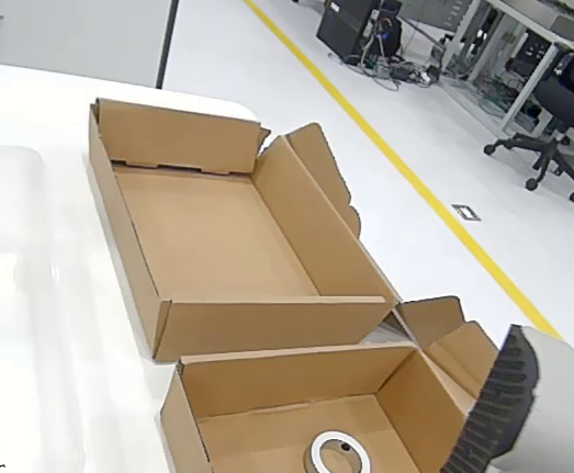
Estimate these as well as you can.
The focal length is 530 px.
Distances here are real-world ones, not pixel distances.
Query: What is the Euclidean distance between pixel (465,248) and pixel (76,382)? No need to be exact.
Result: 2218 millimetres
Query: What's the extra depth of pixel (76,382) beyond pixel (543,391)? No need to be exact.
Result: 276 millimetres
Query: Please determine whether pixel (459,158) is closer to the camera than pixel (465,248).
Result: no
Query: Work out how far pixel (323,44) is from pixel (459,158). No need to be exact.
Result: 1411 millimetres
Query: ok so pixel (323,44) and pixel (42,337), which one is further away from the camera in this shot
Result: pixel (323,44)
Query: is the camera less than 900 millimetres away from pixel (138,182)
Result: yes
